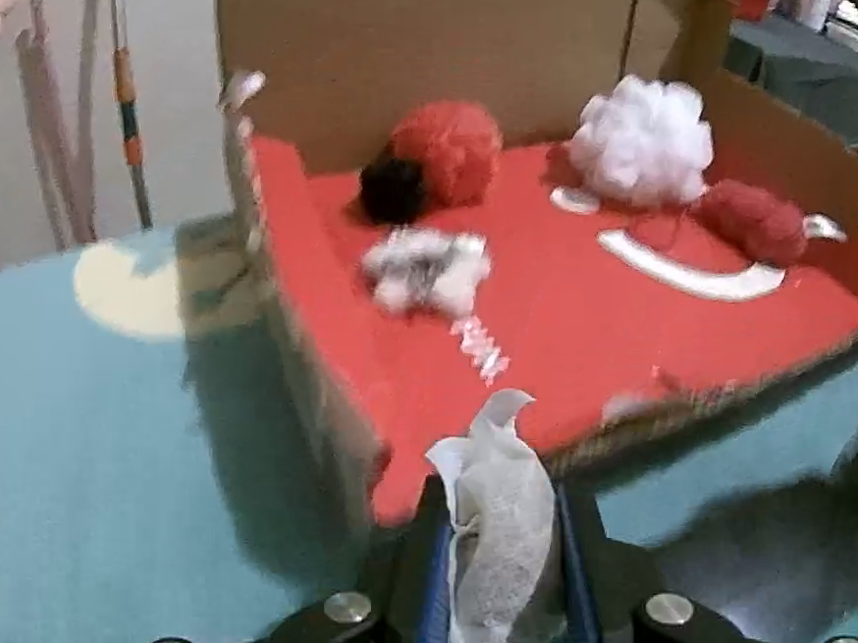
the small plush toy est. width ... 5.8 cm
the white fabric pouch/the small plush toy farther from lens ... the small plush toy
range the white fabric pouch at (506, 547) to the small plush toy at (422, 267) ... 18.9 cm
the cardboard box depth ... 33.9 cm
